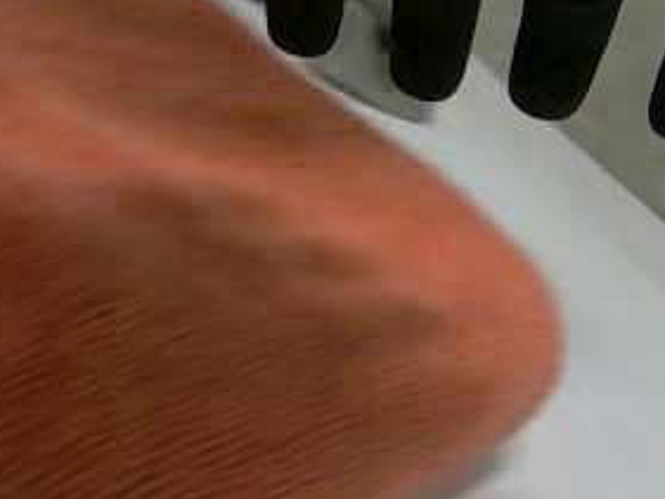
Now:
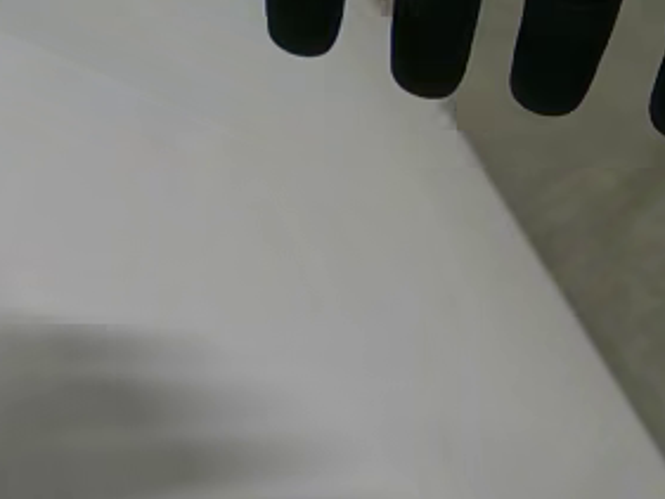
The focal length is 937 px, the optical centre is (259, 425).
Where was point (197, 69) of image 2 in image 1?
[572, 394]
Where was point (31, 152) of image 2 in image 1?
out of view
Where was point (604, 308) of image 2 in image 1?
out of view
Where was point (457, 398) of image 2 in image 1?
out of view
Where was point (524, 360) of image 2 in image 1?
out of view
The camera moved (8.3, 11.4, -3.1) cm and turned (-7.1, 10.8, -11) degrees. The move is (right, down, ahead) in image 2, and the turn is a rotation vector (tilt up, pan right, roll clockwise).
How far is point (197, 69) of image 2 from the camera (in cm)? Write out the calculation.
Same point in image 1: (572, 394)
Lens distortion: small
Without the rotation = (572, 394) rotated by (7.1, -10.8, 11) degrees = (399, 323)
Shift in y = 323 − 69 = 254 px
Pixels from centre = 323 − 425 = -102 px
Depth = (focal length × move down − pixels from centre × move ahead) ÷ shift = (937 × 11.4 − (-102) × (-3.1)) ÷ 254 = (10681.8 − 316.2) ÷ 254 = 10365.6 ÷ 254 = 40.8 cm
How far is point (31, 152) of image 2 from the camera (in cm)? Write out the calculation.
Same point in image 1: out of view, so can't triangulate
Estimated depth ≈ 27.7 cm
